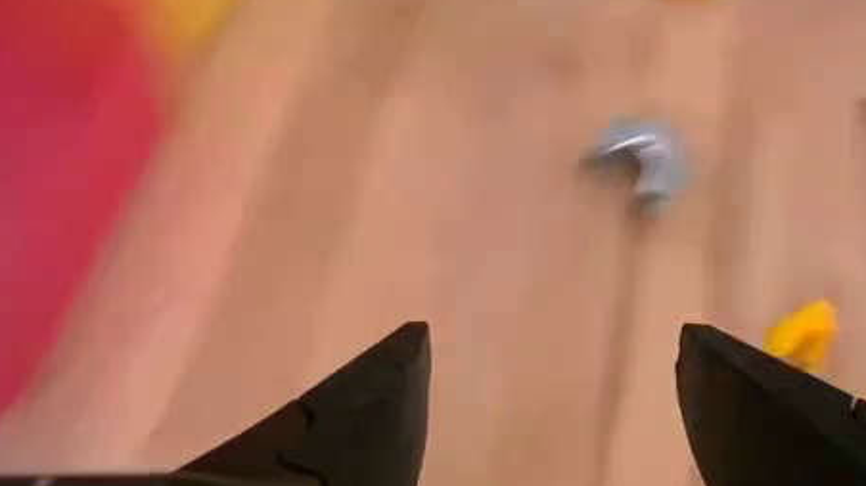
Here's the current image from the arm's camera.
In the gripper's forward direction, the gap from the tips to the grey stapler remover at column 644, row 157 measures 23.1 cm.
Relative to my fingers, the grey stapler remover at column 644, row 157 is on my right.
